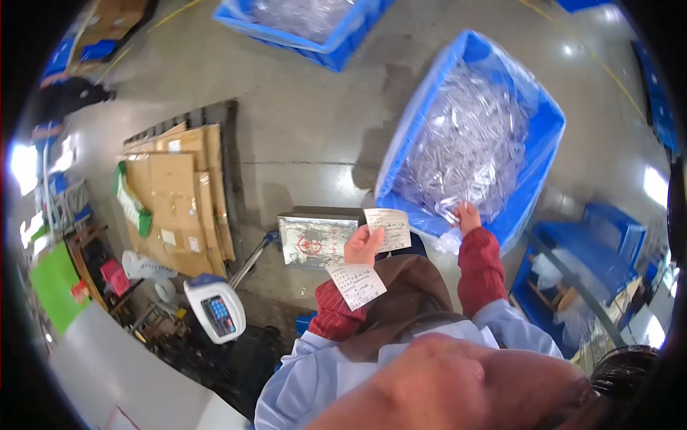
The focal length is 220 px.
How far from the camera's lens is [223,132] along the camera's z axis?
3.051ft

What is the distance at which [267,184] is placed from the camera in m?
1.141

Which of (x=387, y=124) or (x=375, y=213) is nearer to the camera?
(x=375, y=213)

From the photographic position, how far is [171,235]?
1.031 meters

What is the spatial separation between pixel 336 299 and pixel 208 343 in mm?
1599

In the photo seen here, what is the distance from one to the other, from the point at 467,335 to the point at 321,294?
25.3 cm

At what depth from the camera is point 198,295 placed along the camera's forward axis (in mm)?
527

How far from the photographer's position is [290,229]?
3.592 ft

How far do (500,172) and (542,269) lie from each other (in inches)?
27.94

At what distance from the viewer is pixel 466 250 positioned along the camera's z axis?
1.513ft

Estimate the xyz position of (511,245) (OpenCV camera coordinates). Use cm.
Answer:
(68.7, 12.3, 73.9)

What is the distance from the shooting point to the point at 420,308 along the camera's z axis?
18.80 inches

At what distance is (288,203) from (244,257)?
501mm

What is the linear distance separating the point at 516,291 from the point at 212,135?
2.245 meters

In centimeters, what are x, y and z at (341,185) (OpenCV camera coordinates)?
(-4.0, -15.3, 108.1)

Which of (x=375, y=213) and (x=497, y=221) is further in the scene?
(x=497, y=221)

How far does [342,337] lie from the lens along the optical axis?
0.351 metres

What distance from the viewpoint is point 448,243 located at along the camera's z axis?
68.8 cm

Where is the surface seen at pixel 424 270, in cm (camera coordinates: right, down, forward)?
(21.5, 15.5, 59.0)

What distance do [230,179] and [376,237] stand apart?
3.140ft
